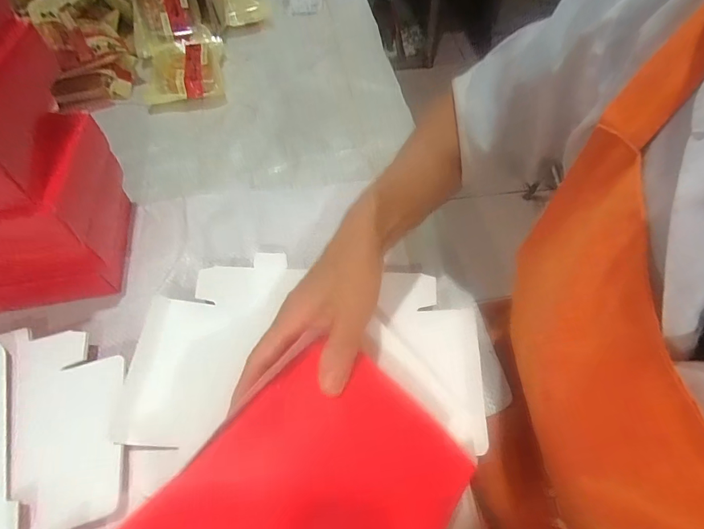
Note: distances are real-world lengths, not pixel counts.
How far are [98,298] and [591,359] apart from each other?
440mm

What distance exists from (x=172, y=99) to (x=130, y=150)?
9.9 centimetres

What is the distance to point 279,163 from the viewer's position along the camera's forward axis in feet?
1.74

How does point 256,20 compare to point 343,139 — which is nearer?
point 343,139

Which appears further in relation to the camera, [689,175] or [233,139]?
[233,139]

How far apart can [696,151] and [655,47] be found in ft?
0.24

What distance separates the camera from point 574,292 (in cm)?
20.1

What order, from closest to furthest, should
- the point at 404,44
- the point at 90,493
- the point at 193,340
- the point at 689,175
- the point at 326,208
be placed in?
the point at 689,175
the point at 90,493
the point at 193,340
the point at 326,208
the point at 404,44

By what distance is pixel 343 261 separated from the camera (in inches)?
10.29

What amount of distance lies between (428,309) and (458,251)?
0.15 m

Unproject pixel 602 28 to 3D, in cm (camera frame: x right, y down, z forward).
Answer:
(12.5, -11.6, 19.8)

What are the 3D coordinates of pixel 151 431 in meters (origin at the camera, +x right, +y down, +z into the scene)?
(-0.161, 0.136, 0.322)

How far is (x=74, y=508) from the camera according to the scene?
0.945ft

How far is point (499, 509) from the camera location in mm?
328

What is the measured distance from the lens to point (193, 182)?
50.4 cm

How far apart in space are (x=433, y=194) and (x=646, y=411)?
22.2cm

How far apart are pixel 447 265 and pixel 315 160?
22.2cm

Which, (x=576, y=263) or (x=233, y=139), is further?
(x=233, y=139)

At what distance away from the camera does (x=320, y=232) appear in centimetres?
46.6

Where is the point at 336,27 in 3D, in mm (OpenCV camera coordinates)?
(-25, -438, 770)

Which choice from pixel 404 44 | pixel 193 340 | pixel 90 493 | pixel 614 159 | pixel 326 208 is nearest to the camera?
pixel 614 159

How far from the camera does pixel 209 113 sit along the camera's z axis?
60.4cm

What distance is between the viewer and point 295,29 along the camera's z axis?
0.75 m
